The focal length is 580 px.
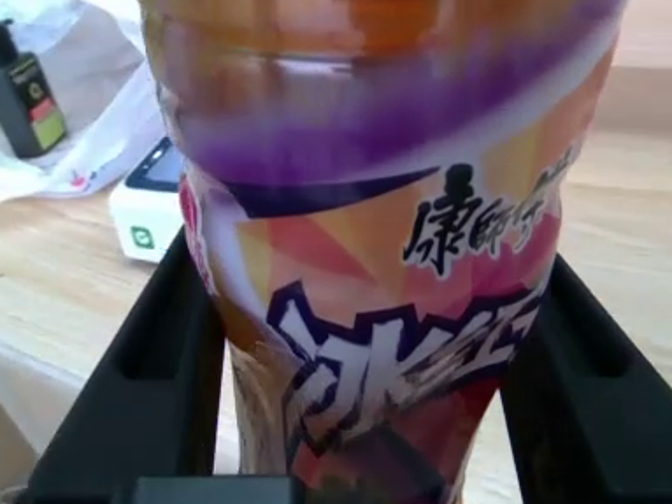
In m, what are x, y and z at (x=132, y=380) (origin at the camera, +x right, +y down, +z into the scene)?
(-0.028, 0.018, 0.079)

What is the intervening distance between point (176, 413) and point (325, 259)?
28 mm

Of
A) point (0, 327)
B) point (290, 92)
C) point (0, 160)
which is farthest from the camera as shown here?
point (0, 160)

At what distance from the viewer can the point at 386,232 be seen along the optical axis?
69 millimetres

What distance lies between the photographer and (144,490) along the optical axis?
6.3 cm

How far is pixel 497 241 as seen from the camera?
0.243 feet

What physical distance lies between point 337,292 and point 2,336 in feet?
1.17

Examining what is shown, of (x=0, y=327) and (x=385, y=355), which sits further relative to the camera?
(x=0, y=327)

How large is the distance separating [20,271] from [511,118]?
1.398 ft

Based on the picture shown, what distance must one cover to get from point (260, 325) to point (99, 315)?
0.31m

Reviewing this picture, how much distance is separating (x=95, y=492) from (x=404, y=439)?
4.7cm

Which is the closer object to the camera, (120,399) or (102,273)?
(120,399)

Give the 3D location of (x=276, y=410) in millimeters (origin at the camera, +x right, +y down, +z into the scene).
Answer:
(-10, 25, 93)

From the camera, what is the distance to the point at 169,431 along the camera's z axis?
7.2cm

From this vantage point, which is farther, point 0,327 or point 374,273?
point 0,327

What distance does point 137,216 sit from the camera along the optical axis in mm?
368

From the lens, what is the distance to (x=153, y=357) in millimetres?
85

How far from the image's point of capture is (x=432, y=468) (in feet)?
0.33

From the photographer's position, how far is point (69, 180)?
1.543 ft

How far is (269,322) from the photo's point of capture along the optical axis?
0.08m

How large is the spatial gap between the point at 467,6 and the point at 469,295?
3.7 centimetres

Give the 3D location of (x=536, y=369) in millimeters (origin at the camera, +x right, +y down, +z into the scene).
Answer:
(30, 18, 89)

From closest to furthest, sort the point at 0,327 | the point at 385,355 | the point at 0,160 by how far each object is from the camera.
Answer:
the point at 385,355
the point at 0,327
the point at 0,160
